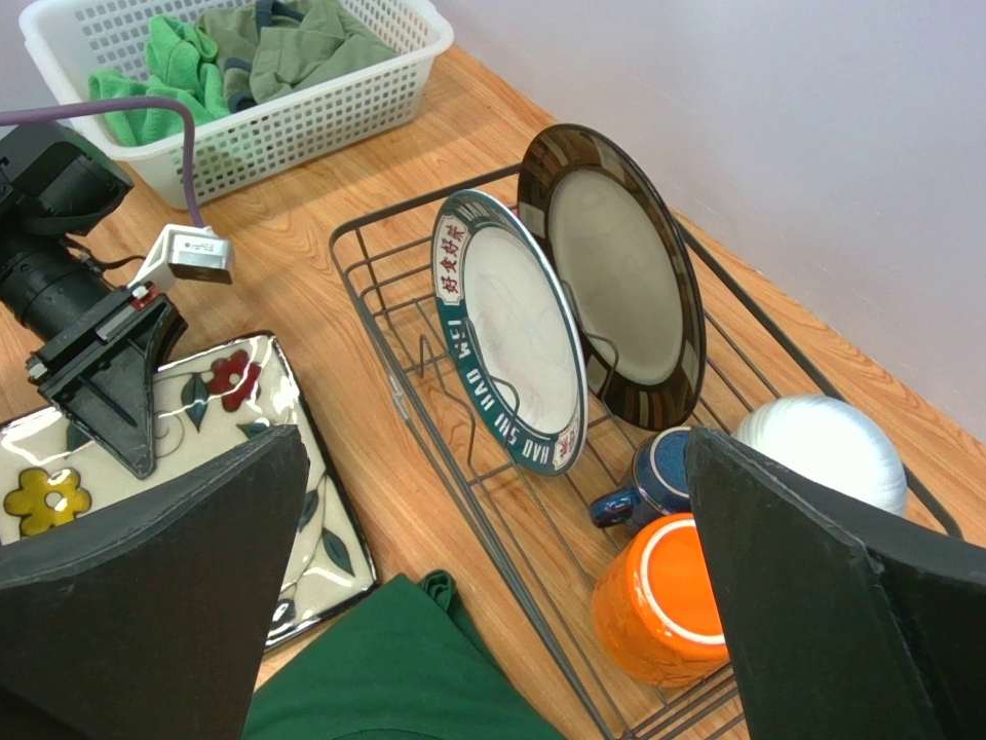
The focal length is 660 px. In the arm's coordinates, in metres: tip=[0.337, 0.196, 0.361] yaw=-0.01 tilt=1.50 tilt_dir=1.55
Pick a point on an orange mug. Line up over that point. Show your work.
Orange mug: at (651, 607)
Where the gripper would land: (451, 692)
Offset right in the picture ≈ 0.105 m
Offset up in the picture ≈ 0.029 m
Picture right, in the arm's axes = (cos(yaw), sin(yaw)) = (cos(-0.01), sin(-0.01)) = (1.000, -0.010)
Picture up, in the arm's axes = (-sin(yaw), cos(yaw)) = (0.010, 1.000)
Move = offset right × picture right + offset up × picture up = 0.105 × (1.000, -0.010) + 0.029 × (0.010, 1.000) = (0.105, 0.028) m
New position = tip + move = (0.337, 0.196) + (0.105, 0.028) = (0.442, 0.224) m
Distance to move = √(0.105² + 0.028²) = 0.109 m
Lined up before moving (within 0.02 m)? 0.109 ≥ 0.02, so no
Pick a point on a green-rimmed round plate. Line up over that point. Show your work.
Green-rimmed round plate: at (504, 315)
Where the gripper would land: (451, 692)
Offset right in the picture ≈ 0.026 m
Offset up in the picture ≈ 0.229 m
Picture right, in the arm's axes = (cos(yaw), sin(yaw)) = (cos(-0.01), sin(-0.01)) = (1.000, -0.010)
Picture up, in the arm's axes = (-sin(yaw), cos(yaw)) = (0.010, 1.000)
Move = offset right × picture right + offset up × picture up = 0.026 × (1.000, -0.010) + 0.229 × (0.010, 1.000) = (0.028, 0.229) m
New position = tip + move = (0.337, 0.196) + (0.028, 0.229) = (0.365, 0.425) m
Distance to move = √(0.028² + 0.229²) = 0.231 m
Lined up before moving (within 0.02 m)? 0.231 ≥ 0.02, so no
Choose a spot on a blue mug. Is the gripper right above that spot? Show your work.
Blue mug: at (651, 496)
Where the gripper would land: (451, 692)
Offset right in the picture ≈ 0.120 m
Offset up in the picture ≈ 0.103 m
Picture right, in the arm's axes = (cos(yaw), sin(yaw)) = (cos(-0.01), sin(-0.01)) = (1.000, -0.010)
Picture up, in the arm's axes = (-sin(yaw), cos(yaw)) = (0.010, 1.000)
Move = offset right × picture right + offset up × picture up = 0.120 × (1.000, -0.010) + 0.103 × (0.010, 1.000) = (0.121, 0.102) m
New position = tip + move = (0.337, 0.196) + (0.121, 0.102) = (0.458, 0.298) m
Distance to move = √(0.121² + 0.102²) = 0.158 m
Lined up (within 0.02 m)? 0.158 ≥ 0.02, so no
